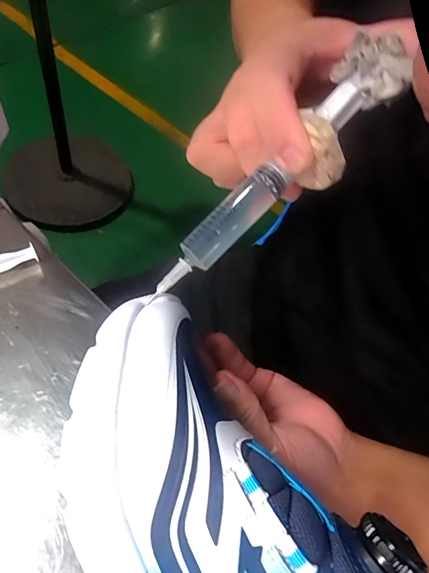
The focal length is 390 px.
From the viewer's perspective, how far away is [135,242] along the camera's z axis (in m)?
1.242

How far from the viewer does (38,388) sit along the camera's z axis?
0.883 feet

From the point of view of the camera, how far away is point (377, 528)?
0.154 m

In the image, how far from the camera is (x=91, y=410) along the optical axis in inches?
5.91

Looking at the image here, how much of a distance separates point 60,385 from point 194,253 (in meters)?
0.164

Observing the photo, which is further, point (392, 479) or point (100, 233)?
point (100, 233)

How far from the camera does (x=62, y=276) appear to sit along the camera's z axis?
0.314 meters

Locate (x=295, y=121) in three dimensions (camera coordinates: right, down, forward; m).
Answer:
(0.033, -0.067, 0.158)

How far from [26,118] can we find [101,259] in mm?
973

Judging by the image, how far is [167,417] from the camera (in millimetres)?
148

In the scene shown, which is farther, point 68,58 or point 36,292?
point 68,58

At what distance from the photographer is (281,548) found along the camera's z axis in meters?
0.141

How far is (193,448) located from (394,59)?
7.39 inches

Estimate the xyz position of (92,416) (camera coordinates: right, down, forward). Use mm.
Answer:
(-47, 50, 150)

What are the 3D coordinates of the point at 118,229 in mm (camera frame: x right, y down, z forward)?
(-305, -182, 1233)

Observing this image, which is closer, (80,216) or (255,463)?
(255,463)

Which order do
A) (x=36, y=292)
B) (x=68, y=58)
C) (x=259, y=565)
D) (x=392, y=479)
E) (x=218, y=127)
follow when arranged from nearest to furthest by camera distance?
(x=259, y=565) < (x=218, y=127) < (x=392, y=479) < (x=36, y=292) < (x=68, y=58)

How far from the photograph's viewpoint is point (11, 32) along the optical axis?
1.438m

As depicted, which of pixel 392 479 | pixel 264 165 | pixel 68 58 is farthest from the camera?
pixel 68 58

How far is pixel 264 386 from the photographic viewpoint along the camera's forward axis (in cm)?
25.4

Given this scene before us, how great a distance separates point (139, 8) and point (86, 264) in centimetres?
158.6

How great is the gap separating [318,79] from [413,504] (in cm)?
24.4

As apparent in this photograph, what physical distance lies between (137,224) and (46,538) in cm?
110.2
